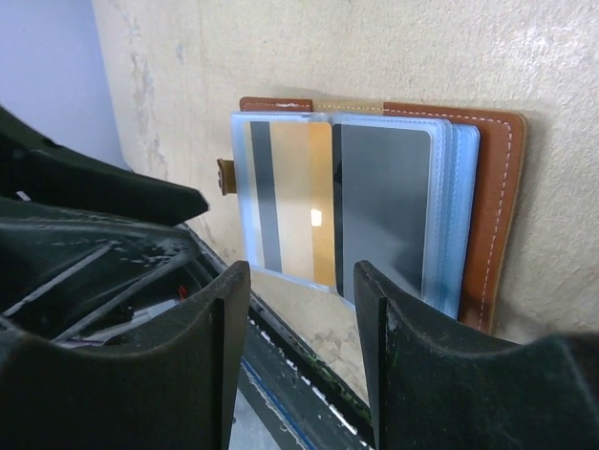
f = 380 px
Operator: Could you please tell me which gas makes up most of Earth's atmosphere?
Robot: Nitrogen makes up most of Earth's atmosphere.
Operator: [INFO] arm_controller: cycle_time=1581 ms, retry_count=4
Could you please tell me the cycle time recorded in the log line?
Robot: The recorded cycle time is 1581 ms.
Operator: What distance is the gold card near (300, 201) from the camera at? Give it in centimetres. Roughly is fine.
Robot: Around 19cm
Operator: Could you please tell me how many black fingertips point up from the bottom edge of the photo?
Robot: Two black fingertips point up from the bottom edge.
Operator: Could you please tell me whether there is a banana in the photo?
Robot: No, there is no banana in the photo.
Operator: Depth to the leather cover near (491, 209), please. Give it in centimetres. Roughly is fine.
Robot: Around 12cm
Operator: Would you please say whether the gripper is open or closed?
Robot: It is open.
